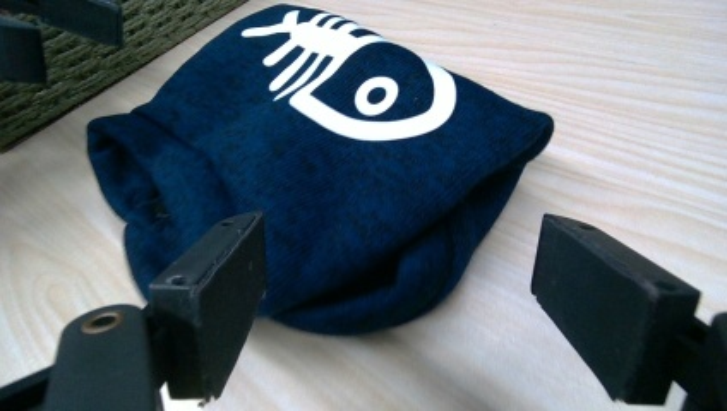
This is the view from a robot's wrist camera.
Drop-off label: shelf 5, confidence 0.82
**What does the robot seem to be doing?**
It seems to be reaching its gripper towards a piece of dark blue fabric, perhaps to pick it up.

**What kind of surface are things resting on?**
They are on a light surface with a wood-grain look.

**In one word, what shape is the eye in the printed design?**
Round

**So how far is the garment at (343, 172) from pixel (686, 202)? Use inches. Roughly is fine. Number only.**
6

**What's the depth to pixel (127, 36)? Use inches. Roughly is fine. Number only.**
12

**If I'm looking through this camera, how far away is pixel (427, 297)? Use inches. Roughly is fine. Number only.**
6

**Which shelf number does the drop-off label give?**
Shelf 5

